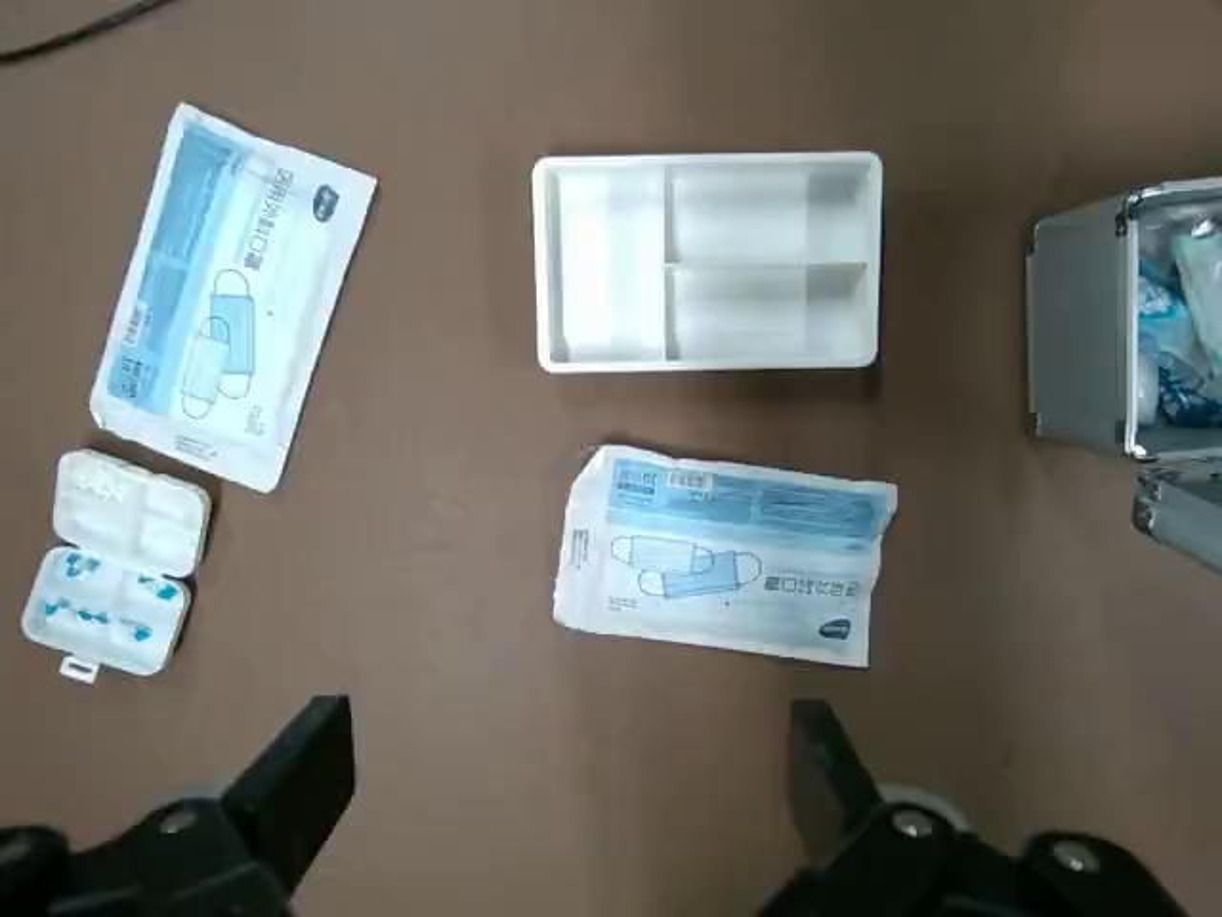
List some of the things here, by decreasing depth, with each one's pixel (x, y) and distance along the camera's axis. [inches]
1. small white pill box: [113, 597], 22.2 in
2. white blue mask packet: [657, 547], 21.8 in
3. white compartment tray: [768, 260], 21.0 in
4. white blue mask packet: [237, 268], 20.9 in

